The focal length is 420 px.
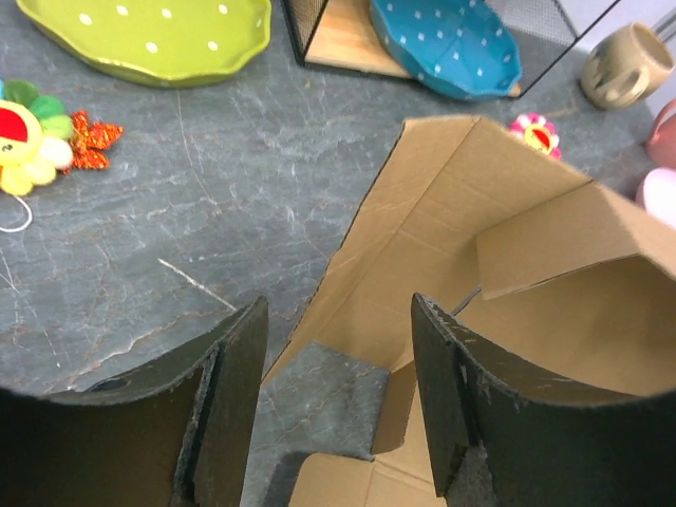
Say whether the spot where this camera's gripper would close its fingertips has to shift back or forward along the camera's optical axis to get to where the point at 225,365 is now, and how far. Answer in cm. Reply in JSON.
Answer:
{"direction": "back", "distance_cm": 5.3}

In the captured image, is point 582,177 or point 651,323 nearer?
point 582,177

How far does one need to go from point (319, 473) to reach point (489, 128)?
21.5 centimetres

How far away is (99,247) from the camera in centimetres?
25.3

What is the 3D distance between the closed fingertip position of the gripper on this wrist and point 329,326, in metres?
0.12

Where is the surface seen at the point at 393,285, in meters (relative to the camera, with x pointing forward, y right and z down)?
(0.240, 0.028, 0.018)

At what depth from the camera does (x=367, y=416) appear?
0.28m

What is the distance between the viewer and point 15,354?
0.21 meters

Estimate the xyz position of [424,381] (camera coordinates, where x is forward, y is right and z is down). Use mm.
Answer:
(130, 25, 40)

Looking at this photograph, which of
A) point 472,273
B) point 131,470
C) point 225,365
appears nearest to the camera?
point 131,470

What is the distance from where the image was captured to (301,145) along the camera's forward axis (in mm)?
350

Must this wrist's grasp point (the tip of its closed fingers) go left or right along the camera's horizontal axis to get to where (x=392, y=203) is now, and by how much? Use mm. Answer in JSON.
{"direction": "right", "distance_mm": 22}

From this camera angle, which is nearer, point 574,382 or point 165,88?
point 574,382

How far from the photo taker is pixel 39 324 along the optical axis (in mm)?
224

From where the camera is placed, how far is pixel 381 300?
0.25m

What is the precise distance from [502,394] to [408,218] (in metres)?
0.15

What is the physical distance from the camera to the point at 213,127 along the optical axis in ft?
1.06

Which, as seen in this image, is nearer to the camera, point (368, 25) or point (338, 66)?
point (338, 66)

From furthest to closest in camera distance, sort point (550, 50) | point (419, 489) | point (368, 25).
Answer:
point (550, 50)
point (368, 25)
point (419, 489)

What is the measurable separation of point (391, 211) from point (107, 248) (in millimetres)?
182

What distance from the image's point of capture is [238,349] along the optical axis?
0.352 feet

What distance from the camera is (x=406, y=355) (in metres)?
0.28

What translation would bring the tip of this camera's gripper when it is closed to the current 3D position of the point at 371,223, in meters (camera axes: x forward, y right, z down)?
(0.026, 0.013, -0.032)

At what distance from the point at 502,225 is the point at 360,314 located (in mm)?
101

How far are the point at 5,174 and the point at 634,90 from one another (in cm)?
66.3

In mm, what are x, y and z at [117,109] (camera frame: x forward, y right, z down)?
(295, -163, -105)

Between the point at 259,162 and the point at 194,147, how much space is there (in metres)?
0.05
